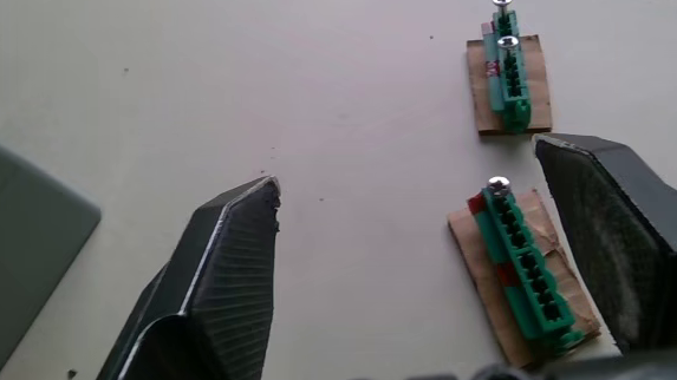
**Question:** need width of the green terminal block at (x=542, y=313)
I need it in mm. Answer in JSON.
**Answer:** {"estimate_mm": 14}

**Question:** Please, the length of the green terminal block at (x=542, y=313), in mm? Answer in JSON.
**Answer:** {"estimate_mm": 48}

